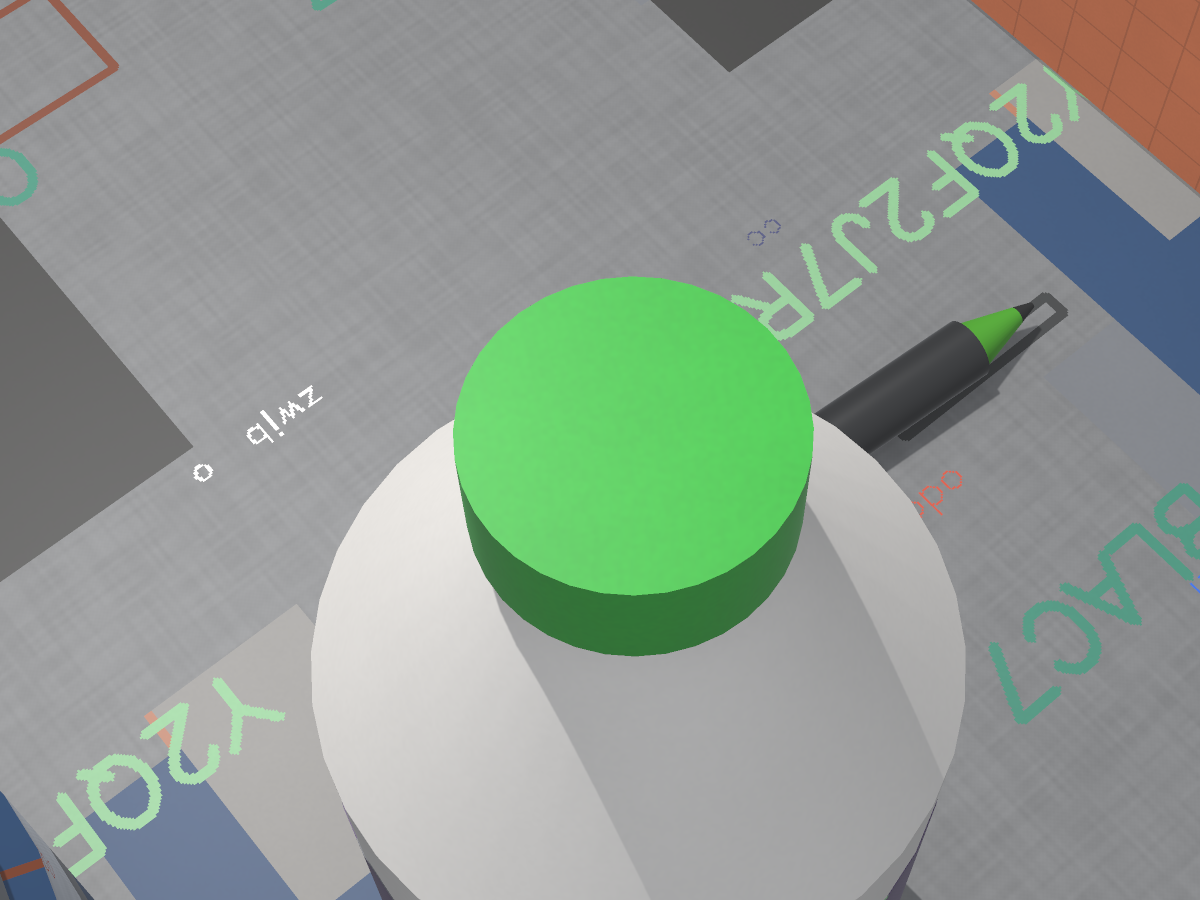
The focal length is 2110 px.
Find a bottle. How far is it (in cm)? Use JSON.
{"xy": [638, 628], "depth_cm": 17.4}
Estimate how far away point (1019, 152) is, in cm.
37.9
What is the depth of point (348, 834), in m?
0.323
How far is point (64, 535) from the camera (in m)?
0.348
